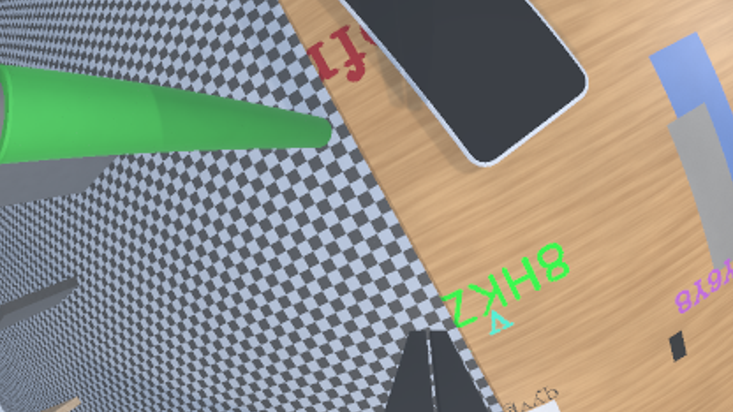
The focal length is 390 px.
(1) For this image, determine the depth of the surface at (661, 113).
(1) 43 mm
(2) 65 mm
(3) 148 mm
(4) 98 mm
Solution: 3
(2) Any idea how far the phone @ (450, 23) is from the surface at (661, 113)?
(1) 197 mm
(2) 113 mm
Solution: 2
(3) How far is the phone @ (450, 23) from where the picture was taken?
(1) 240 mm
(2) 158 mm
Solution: 2
